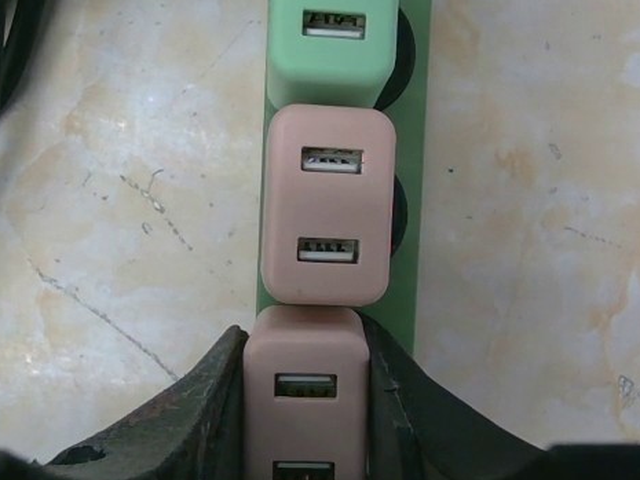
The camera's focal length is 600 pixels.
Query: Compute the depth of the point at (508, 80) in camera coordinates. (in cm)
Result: 19.8
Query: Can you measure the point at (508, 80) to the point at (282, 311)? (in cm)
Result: 12.0
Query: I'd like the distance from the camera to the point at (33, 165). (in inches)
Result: 7.4
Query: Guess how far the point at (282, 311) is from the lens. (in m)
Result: 0.129
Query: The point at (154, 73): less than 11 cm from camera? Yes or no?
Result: no
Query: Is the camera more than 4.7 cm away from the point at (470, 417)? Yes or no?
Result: yes
